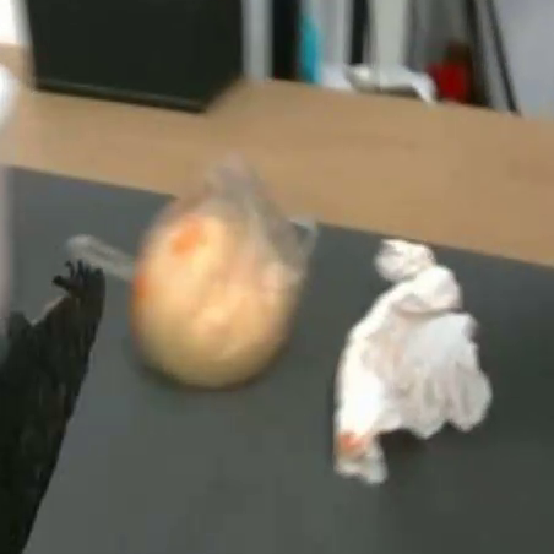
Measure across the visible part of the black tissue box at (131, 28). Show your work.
Physical size: about 22.6 cm
Opposite edges: (27, 20), (241, 38)
Size in the image = sqrt((241 - 27)^2 + (38 - 20)^2) = 215 px
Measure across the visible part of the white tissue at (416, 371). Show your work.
Physical size: about 6.9 cm
Opposite edges: (345, 347), (490, 396)
Size in the image = sqrt((490 - 345)^2 + (396 - 347)^2) = 153 px
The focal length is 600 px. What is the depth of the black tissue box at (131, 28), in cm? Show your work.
Distance = focal length * physical size / size in the image = 600 * 22.6 / 215 = 63.1 cm
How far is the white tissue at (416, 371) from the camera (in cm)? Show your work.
Distance = focal length * physical size / size in the image = 600 * 6.9 / 153 = 27.1 cm
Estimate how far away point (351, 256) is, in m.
0.395
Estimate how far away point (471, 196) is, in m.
0.473
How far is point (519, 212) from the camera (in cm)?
45.0
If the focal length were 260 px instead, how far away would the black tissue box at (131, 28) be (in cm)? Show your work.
Distance = focal length * physical size / size in the image = 260 * 22.6 / 215 = 27.3 cm
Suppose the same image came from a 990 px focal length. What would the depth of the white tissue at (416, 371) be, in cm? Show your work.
Distance = focal length * physical size / size in the image = 990 * 6.9 / 153 = 44.6 cm
